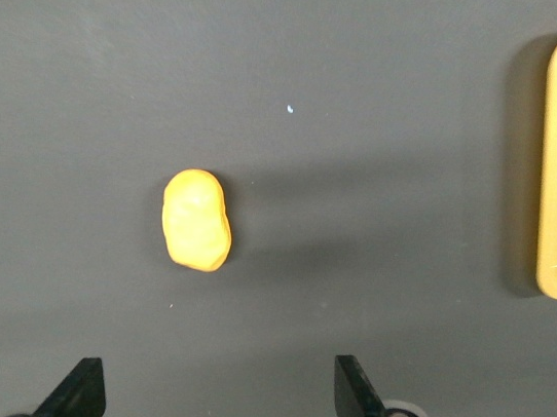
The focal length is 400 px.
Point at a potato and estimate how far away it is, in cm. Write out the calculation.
Position in the image: (194, 219)
Endpoints: (185, 169), (205, 271)
Span in pixels = √((205 - 185)² + (271 - 169)²) = 104 px
Real span ≈ 9.1 cm
Depth = focal length · real span / span in pixels = 400 · 9.1 / 104 = 35.0 cm
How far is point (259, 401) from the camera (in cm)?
45.1
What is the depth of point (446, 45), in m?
0.347
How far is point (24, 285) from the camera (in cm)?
39.1
